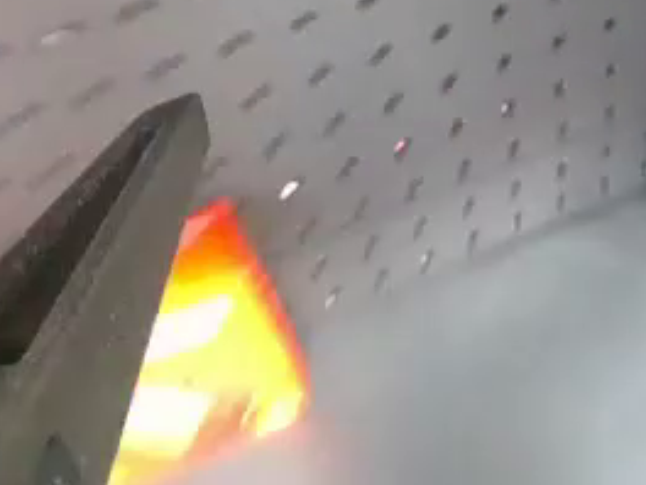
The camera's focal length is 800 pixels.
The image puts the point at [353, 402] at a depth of 0.337 m.
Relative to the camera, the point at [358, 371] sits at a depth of 0.346 m.
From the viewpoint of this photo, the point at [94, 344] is 0.095 m away.
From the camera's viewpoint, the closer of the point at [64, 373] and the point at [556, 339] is the point at [64, 373].
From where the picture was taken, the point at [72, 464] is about 0.091 m away.
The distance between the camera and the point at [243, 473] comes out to 0.326 m.
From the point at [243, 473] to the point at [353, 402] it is 0.050 m.
